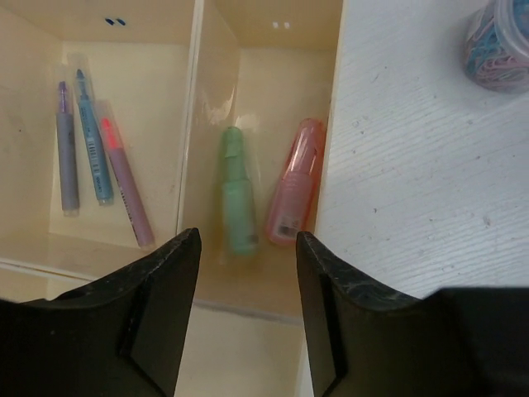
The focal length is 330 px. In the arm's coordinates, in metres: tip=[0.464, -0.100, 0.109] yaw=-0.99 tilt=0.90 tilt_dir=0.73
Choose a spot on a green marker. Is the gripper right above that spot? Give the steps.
Green marker: at (238, 198)
Where the gripper would land: (270, 227)
Error right in the picture ≈ -0.022 m
Error up in the picture ≈ 0.020 m
Picture right, in the arm's axes = (cos(yaw), sin(yaw)) = (cos(-0.99), sin(-0.99)) = (0.549, -0.836)
Picture up, in the arm's axes = (-sin(yaw), cos(yaw)) = (0.836, 0.549)
Move = error right × picture right + error up × picture up = -0.022 × (0.549, -0.836) + 0.020 × (0.836, 0.549) = (0.005, 0.029) m
Goal = tip + move = (0.464, -0.100) + (0.005, 0.029) = (0.469, -0.071) m
Length of the move = √(0.005² + 0.029²) = 0.029 m
Lined up (within 0.02 m)? 0.029 ≥ 0.02, so no
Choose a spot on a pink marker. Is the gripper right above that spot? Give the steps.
Pink marker: at (293, 193)
Where the gripper would land: (270, 227)
Error right in the picture ≈ 0.016 m
Error up in the picture ≈ 0.023 m
Picture right, in the arm's axes = (cos(yaw), sin(yaw)) = (cos(-0.99), sin(-0.99)) = (0.549, -0.836)
Picture up, in the arm's axes = (-sin(yaw), cos(yaw)) = (0.836, 0.549)
Move = error right × picture right + error up × picture up = 0.016 × (0.549, -0.836) + 0.023 × (0.836, 0.549) = (0.028, -0.001) m
Goal = tip + move = (0.464, -0.100) + (0.028, -0.001) = (0.492, -0.101) m
Length of the move = √(0.028² + (-0.001)²) = 0.028 m
Lined up (within 0.02 m)? 0.028 ≥ 0.02, so no
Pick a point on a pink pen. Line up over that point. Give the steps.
Pink pen: at (125, 183)
Where the gripper would land: (270, 227)
Error right in the picture ≈ -0.110 m
Error up in the picture ≈ 0.031 m
Picture right, in the arm's axes = (cos(yaw), sin(yaw)) = (cos(-0.99), sin(-0.99)) = (0.549, -0.836)
Picture up, in the arm's axes = (-sin(yaw), cos(yaw)) = (0.836, 0.549)
Move = error right × picture right + error up × picture up = -0.110 × (0.549, -0.836) + 0.031 × (0.836, 0.549) = (-0.034, 0.109) m
Goal = tip + move = (0.464, -0.100) + (-0.034, 0.109) = (0.430, 0.009) m
Length of the move = √((-0.034)² + 0.109²) = 0.114 m
Lined up to begin with (within 0.02 m)? 0.114 ≥ 0.02, so no
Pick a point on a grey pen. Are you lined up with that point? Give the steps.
Grey pen: at (67, 152)
Where the gripper would land: (270, 227)
Error right in the picture ≈ -0.161 m
Error up in the picture ≈ 0.055 m
Picture right, in the arm's axes = (cos(yaw), sin(yaw)) = (cos(-0.99), sin(-0.99)) = (0.549, -0.836)
Picture up, in the arm's axes = (-sin(yaw), cos(yaw)) = (0.836, 0.549)
Move = error right × picture right + error up × picture up = -0.161 × (0.549, -0.836) + 0.055 × (0.836, 0.549) = (-0.042, 0.165) m
Goal = tip + move = (0.464, -0.100) + (-0.042, 0.165) = (0.422, 0.065) m
Length of the move = √((-0.042)² + 0.165²) = 0.170 m
Lined up (within 0.02 m)? 0.170 ≥ 0.02, so no
